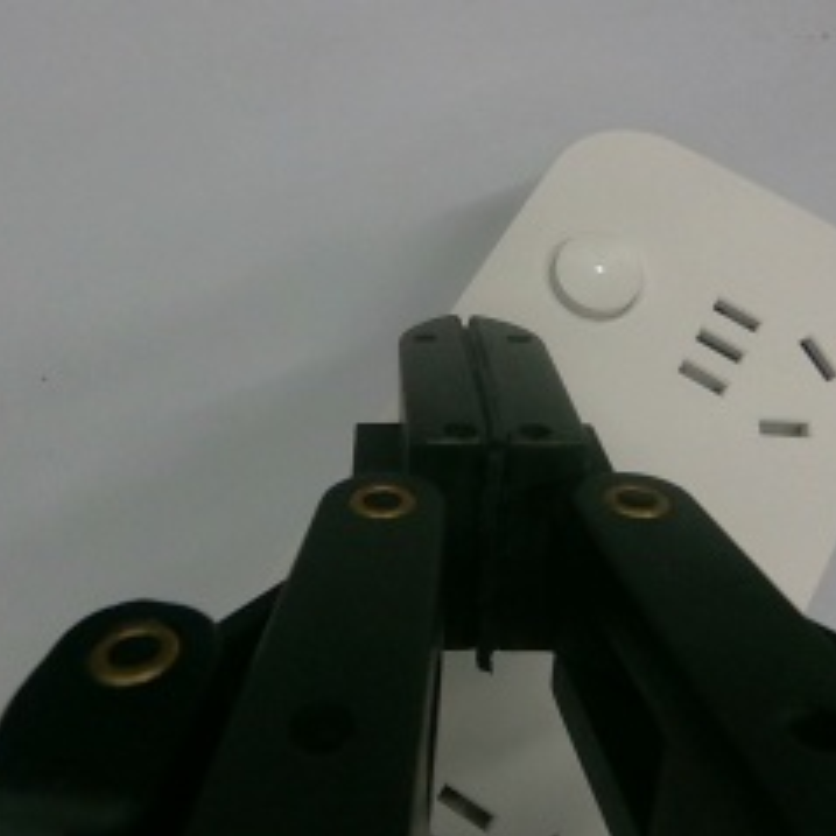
Locate a round button with one point.
(599, 274)

